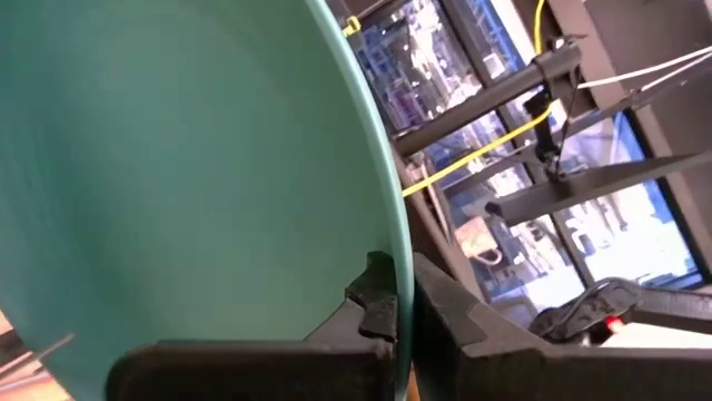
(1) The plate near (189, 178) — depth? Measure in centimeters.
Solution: 14.2cm
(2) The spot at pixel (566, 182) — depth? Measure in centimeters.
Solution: 84.7cm
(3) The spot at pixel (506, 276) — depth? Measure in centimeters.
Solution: 321.9cm
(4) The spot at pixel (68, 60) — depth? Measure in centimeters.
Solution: 13.3cm
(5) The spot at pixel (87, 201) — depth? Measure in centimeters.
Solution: 16.0cm
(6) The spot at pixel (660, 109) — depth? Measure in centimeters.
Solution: 266.8cm
